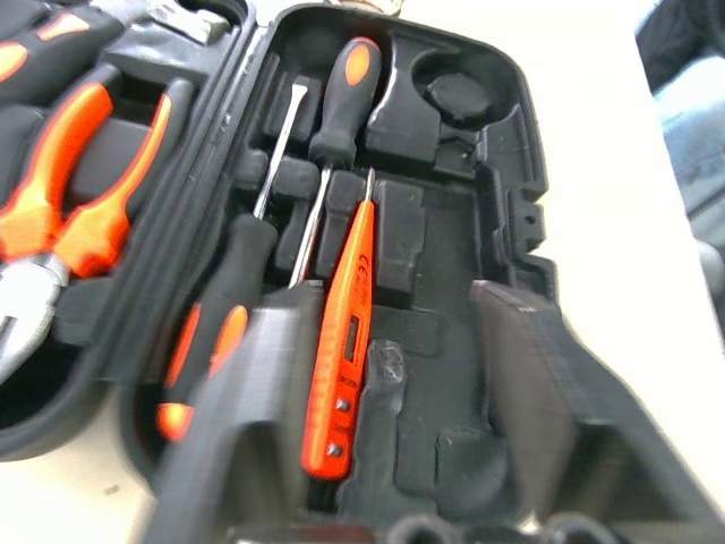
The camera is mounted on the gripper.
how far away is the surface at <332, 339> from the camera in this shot approx. 15.4 cm
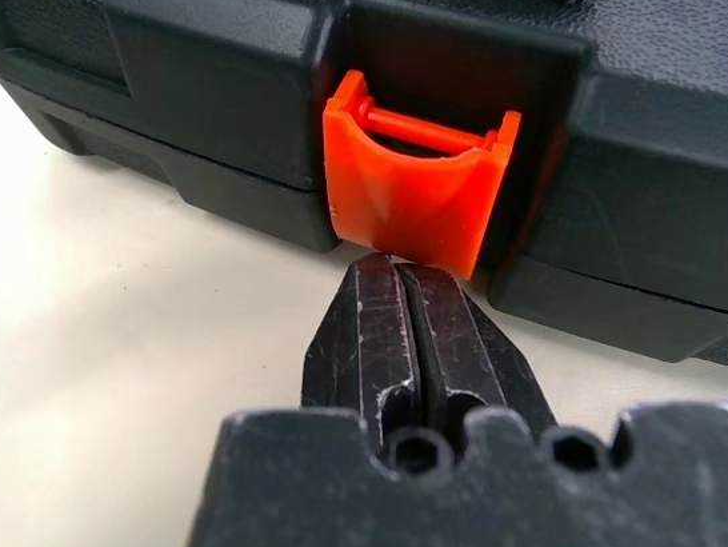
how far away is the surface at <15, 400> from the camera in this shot approx. 10.9 cm
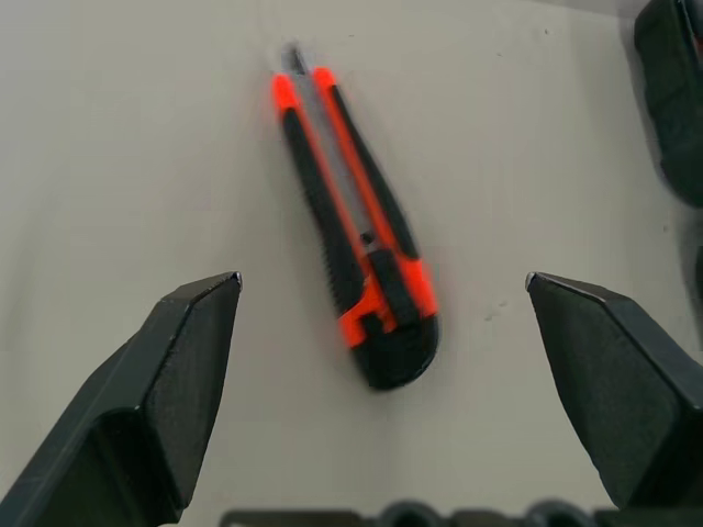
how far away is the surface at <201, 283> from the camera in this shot approx. 9.1 cm
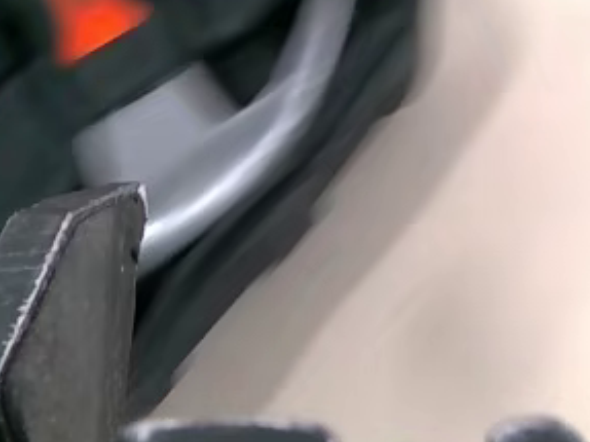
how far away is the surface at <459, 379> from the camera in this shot approx. 16.1 cm
